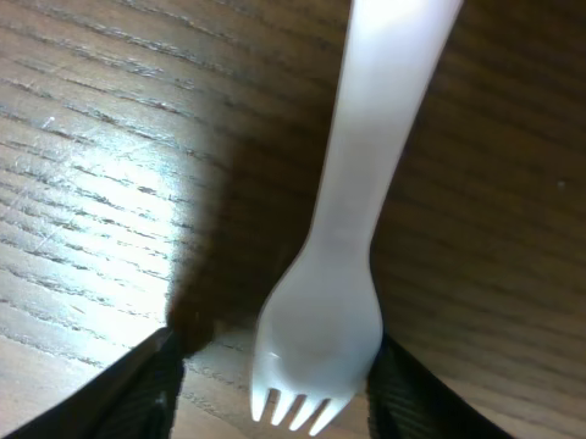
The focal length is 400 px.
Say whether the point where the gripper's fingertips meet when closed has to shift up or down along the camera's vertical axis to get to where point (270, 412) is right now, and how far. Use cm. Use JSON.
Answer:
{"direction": "down", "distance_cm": 1.8}

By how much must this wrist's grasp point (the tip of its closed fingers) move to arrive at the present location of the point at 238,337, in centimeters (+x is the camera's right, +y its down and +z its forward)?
(-0.7, -0.6, 0.1)

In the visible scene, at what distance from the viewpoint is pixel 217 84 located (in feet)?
0.237

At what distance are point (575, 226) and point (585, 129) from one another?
2.0 centimetres

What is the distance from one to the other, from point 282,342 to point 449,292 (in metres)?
0.039

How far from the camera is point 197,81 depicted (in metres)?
0.072

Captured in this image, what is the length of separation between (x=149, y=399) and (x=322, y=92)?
6.6cm

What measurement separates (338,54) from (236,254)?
0.149 ft

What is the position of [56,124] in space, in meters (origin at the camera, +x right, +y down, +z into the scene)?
(-0.046, -0.019, 0.075)

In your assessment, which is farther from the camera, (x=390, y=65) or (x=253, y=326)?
(x=253, y=326)

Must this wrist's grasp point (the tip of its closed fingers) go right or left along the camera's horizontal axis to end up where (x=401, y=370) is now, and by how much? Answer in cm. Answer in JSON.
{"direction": "right", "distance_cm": 2.6}

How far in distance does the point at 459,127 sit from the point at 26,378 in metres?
0.121

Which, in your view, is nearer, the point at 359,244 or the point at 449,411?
the point at 449,411

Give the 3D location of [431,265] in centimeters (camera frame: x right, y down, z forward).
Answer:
(3.0, 1.0, 8.8)

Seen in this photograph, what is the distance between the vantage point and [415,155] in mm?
79

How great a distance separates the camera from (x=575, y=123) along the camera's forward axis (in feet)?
0.252

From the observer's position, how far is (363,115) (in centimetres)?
7.3

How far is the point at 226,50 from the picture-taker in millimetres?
70

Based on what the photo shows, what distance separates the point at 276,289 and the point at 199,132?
3.8cm

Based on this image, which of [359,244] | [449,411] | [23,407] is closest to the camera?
[449,411]

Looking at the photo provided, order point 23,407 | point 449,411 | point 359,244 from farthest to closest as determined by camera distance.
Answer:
point 23,407 → point 359,244 → point 449,411

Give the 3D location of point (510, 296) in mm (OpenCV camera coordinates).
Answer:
(49, 17, 92)

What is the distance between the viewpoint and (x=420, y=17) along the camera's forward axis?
0.220 feet

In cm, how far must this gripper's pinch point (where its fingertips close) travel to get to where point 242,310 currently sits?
1.4

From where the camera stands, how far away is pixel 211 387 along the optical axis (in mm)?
102

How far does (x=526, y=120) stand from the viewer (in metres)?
0.076

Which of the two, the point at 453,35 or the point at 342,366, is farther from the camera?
the point at 342,366
